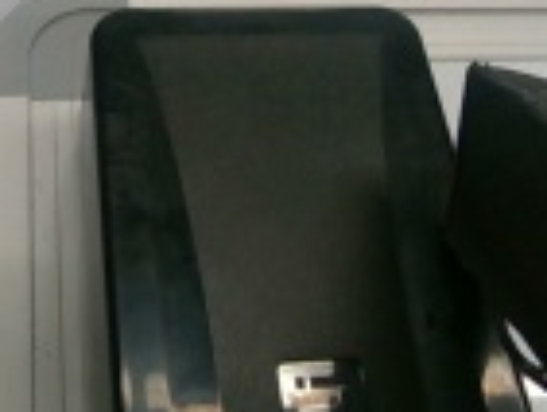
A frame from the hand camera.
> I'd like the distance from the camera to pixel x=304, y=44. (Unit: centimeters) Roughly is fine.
Estimated at 11 cm.
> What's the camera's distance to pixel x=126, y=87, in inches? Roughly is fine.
Looks like 4 in.
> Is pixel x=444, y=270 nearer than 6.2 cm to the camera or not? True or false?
false
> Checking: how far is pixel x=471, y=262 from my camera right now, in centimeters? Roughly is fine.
Roughly 10 cm.
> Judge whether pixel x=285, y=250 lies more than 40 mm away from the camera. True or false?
true
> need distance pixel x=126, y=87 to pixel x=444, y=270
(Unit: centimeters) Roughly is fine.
My estimate is 4 cm.
